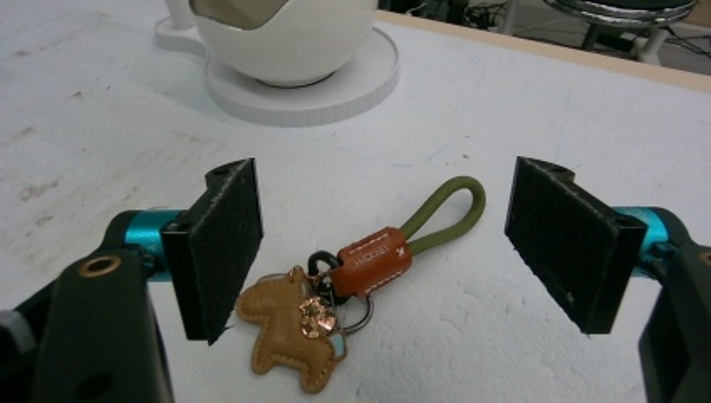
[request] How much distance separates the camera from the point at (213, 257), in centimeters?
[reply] 8.1 centimeters
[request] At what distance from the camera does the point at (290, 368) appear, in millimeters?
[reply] 157 millimeters
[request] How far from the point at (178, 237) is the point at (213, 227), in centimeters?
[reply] 1.1 centimeters
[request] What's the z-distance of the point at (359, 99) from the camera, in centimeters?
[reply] 27.6 centimeters
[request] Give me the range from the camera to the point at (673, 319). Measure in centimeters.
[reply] 6.5 centimeters
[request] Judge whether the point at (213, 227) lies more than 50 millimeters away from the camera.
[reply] yes
